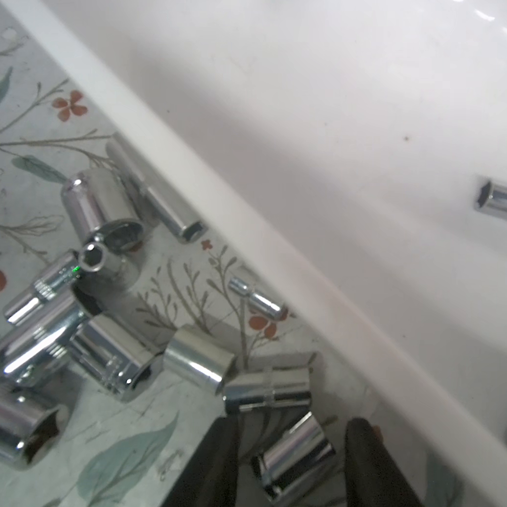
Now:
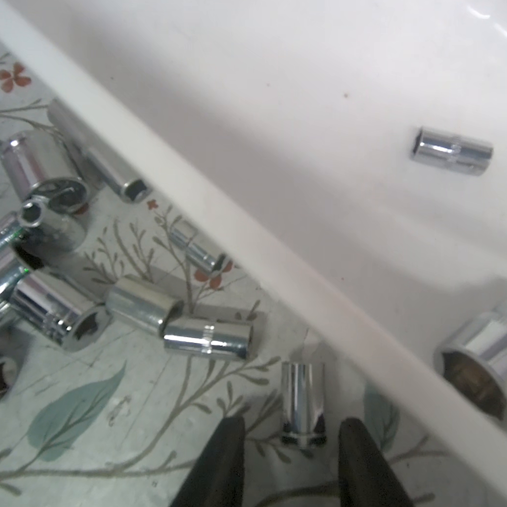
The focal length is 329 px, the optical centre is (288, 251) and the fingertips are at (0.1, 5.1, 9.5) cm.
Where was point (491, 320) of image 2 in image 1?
out of view
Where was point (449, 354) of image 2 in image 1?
out of view
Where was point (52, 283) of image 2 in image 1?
[108, 328]
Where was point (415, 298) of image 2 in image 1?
[484, 363]
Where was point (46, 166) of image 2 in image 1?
[107, 207]
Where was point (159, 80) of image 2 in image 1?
[216, 115]
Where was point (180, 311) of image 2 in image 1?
[236, 365]
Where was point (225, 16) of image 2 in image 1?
[282, 47]
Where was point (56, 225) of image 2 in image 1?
[115, 268]
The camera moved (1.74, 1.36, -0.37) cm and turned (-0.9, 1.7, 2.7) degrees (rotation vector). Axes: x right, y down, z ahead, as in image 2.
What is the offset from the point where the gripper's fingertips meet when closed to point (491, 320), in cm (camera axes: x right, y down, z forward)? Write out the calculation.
Same point in image 1: out of view, so can't triangulate
Estimated depth ≈ 9.3 cm
Right of the camera ≈ 5.7 cm
Down from the camera ≈ 1.8 cm
From the fingertips = (right, down, depth) - fingertips = (5.7, 1.8, 9.3) - (0.1, 5.1, 9.5) = (5.6, -3.3, -0.2) cm
Between the fingers? no
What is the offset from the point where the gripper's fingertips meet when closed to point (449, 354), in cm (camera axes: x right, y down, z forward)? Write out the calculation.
Same point in image 1: out of view, so can't triangulate
Estimated depth ≈ 9.6 cm
Right of the camera ≈ 4.7 cm
Down from the camera ≈ 2.8 cm
From the fingertips = (right, down, depth) - fingertips = (4.7, 2.8, 9.6) - (0.1, 5.1, 9.5) = (4.6, -2.3, 0.1) cm
Between the fingers? no
